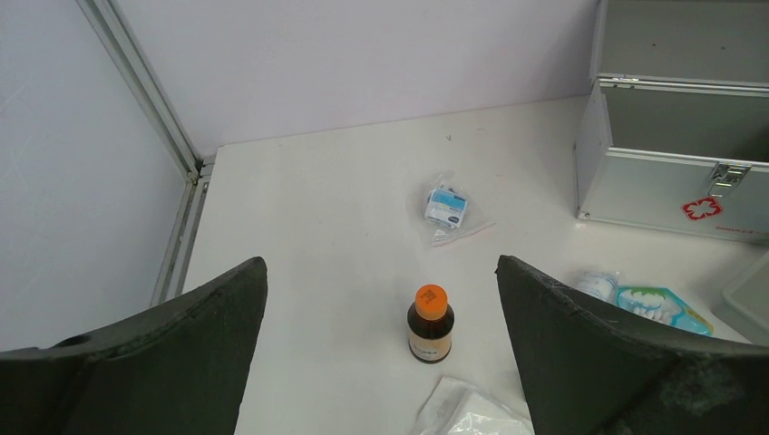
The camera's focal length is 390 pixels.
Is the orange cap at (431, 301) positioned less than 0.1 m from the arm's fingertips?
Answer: nope
